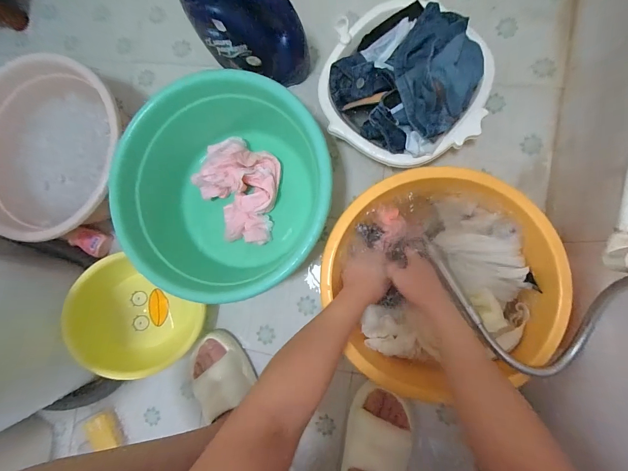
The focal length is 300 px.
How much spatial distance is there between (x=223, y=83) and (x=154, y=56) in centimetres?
30.5

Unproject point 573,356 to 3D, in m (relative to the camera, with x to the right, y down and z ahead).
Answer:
(0.350, 0.164, 0.404)

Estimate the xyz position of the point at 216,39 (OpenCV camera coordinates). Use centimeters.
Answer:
(-17.0, -34.1, 51.9)

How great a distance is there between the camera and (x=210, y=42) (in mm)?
537

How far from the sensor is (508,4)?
0.580 meters

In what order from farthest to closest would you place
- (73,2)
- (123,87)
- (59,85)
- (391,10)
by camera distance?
(73,2)
(123,87)
(59,85)
(391,10)

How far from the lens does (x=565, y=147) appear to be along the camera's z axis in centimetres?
51.6

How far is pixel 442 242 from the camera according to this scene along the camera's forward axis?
0.495 meters

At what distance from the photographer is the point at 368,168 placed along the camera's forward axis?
61.9cm

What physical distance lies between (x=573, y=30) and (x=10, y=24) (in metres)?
1.252

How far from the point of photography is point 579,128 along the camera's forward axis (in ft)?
1.624

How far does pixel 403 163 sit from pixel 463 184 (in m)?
0.106

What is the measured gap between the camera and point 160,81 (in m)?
0.669

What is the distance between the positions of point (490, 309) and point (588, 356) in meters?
0.127

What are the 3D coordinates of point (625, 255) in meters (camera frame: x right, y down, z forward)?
(0.333, 0.022, 0.320)

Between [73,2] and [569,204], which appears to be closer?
[569,204]

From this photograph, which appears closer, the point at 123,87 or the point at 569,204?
the point at 569,204

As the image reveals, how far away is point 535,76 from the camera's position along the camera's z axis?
1.869 ft

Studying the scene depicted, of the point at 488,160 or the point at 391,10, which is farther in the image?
the point at 488,160

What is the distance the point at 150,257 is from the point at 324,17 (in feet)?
1.958

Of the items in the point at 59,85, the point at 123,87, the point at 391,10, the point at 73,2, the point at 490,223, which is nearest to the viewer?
the point at 490,223

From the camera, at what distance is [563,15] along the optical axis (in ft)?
1.850

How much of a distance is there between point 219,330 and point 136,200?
309mm
